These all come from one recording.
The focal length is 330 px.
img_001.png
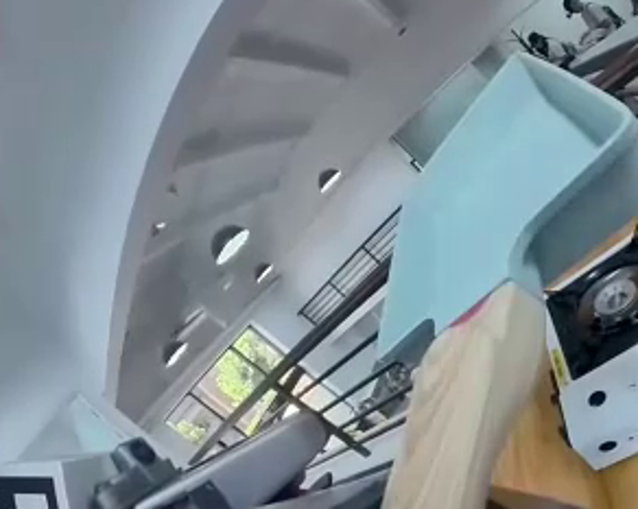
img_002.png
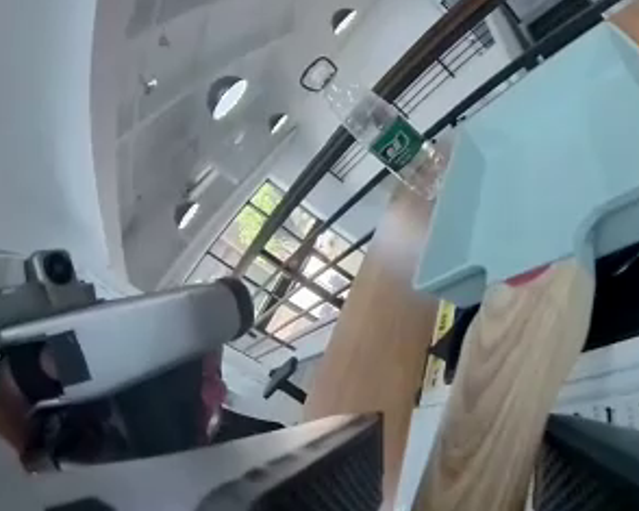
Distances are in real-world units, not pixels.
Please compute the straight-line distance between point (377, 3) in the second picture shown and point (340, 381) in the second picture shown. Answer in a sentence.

I'd say 613.1cm.

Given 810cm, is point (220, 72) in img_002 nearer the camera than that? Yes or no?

Yes.

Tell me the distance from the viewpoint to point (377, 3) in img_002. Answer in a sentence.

Its depth is about 474.7cm.

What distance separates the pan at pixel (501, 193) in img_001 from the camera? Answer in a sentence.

It's 19.2cm away.

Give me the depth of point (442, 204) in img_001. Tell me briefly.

25.2cm.

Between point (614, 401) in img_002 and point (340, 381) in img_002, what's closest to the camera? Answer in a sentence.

Point (614, 401) in img_002 is the nearer one.

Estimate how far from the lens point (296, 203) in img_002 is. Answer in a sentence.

I'd say 155.0cm.

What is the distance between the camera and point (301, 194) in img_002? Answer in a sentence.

I'd estimate 149.0cm.

